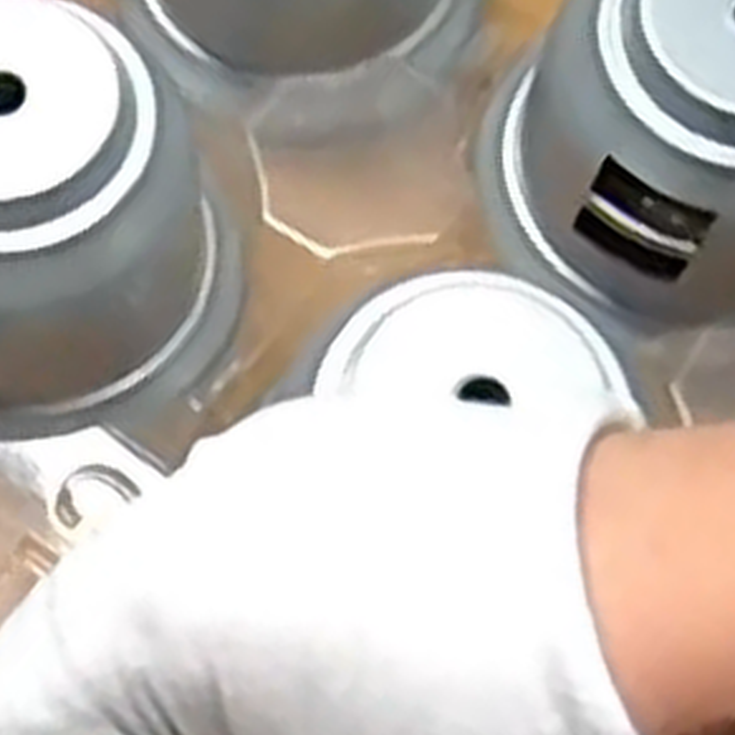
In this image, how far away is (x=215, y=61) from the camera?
1.415 ft

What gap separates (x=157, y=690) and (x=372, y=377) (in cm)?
8.4

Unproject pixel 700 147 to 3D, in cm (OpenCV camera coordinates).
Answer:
(6.6, -4.3, 35.7)

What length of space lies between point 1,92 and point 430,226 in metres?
0.101

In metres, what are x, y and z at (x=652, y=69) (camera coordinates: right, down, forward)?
(0.057, -0.059, 0.358)

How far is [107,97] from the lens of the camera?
35.0 centimetres

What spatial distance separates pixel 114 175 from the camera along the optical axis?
1.153 feet

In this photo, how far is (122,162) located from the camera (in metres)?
0.352

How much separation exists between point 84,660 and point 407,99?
0.176 meters

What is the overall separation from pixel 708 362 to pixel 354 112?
0.094m

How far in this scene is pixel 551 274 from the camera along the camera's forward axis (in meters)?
0.414

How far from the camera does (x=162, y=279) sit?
387 millimetres

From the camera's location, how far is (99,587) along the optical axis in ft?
0.873

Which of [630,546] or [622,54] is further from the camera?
[622,54]

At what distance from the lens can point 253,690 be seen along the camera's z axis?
254 millimetres

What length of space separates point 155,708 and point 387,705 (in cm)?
3.6

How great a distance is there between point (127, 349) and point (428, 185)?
0.247 ft

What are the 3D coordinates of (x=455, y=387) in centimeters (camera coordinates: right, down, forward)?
(1.6, 0.3, 32.3)

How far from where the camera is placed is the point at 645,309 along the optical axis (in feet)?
1.336
